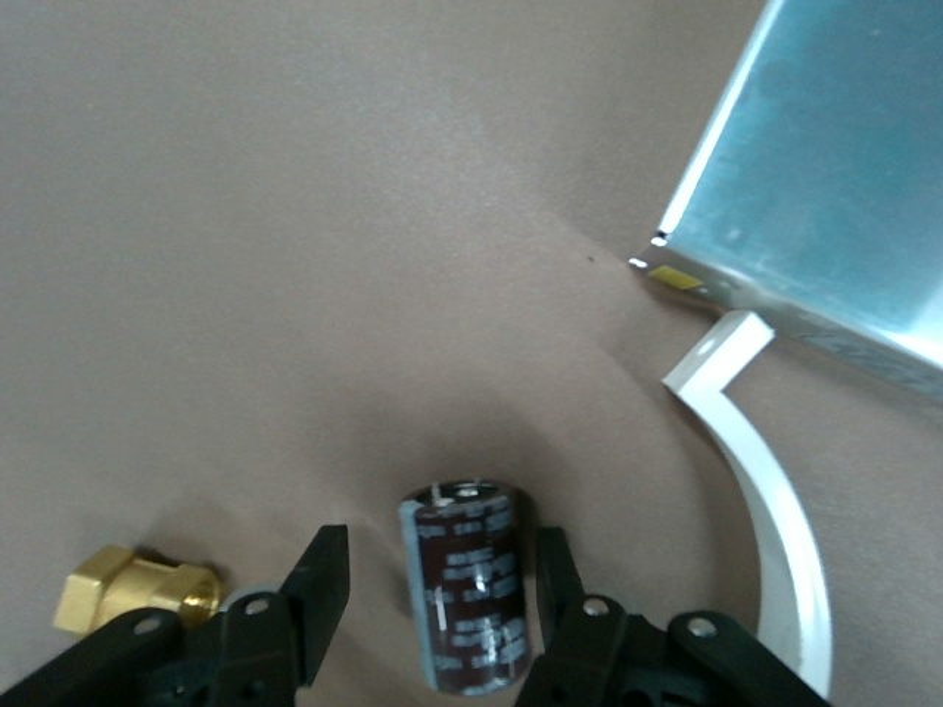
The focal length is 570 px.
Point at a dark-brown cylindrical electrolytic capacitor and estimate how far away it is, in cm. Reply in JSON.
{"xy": [464, 588], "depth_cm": 13.7}
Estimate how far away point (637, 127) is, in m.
0.153
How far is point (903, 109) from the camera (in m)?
0.112
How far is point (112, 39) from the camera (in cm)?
16.8
